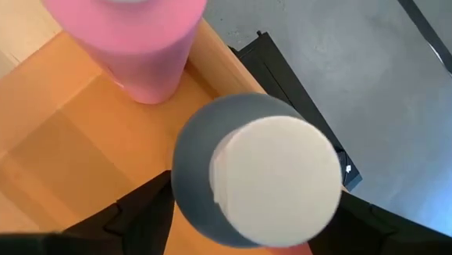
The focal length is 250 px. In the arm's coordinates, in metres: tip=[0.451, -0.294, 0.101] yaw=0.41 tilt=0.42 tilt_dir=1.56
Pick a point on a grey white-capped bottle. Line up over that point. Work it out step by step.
Grey white-capped bottle: at (272, 180)
Where the gripper would land: (237, 181)
Gap right in the picture ≈ -0.006 m, ignoring height (the point only appears right of the landing spot because of the viewpoint)
Gap up in the picture ≈ 0.008 m
Picture right, in the arm's axes = (cos(yaw), sin(yaw)) = (cos(0.41), sin(0.41)) = (0.917, 0.399)
Picture up, in the arm's axes = (-sin(yaw), cos(yaw)) = (-0.399, 0.917)
Move = gap right * picture right + gap up * picture up = -0.006 * (0.917, 0.399) + 0.008 * (-0.399, 0.917) = (-0.009, 0.005) m
Goal = tip + move = (0.451, -0.294) + (-0.009, 0.005) = (0.442, -0.289) m
Length of the move = sqrt((-0.009)^2 + 0.005^2) = 0.010 m
Lined up to begin with (within 0.02 m)? 0.010 < 0.02, so yes
